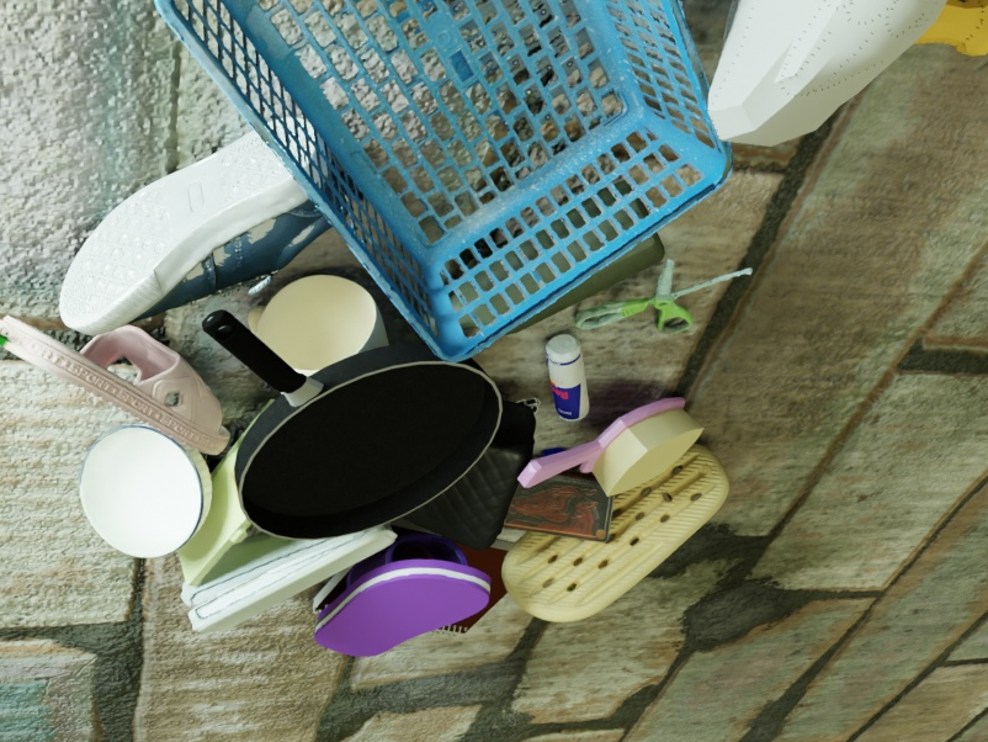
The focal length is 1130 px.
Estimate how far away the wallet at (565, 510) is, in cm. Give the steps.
Edge pixels: (512, 495), (611, 509)
Real span parallel to the image plane ≈ 10.2 cm
Span in pixels = √((611 - 512)² + (509 - 495)²) = 100 px
Depth = focal length × real span / span in pixels = 1130 × 10.2 / 100 = 115.3 cm
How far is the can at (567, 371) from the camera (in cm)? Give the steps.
Edge pixels: (560, 332), (574, 421)
Real span parallel to the image plane ≈ 8.3 cm
Span in pixels = √((574 - 560)² + (421 - 332)²) = 90 px
Depth = focal length × real span / span in pixels = 1130 × 8.3 / 90 = 104.2 cm
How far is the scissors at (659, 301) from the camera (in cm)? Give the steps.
Edge pixels: (574, 322), (752, 270)
Real span parallel to the image plane ≈ 15.8 cm
Span in pixels = √((752 - 574)² + (322 - 270)²) = 185 px
Depth = focal length × real span / span in pixels = 1130 × 15.8 / 185 = 96.5 cm
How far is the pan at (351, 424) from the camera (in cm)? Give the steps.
Edge pixels: (203, 321), (496, 433)
Real span parallel to the image plane ≈ 23.8 cm
Span in pixels = √((496 - 203)² + (433 - 321)²) = 314 px
Depth = focal length × real span / span in pixels = 1130 × 23.8 / 314 = 85.6 cm
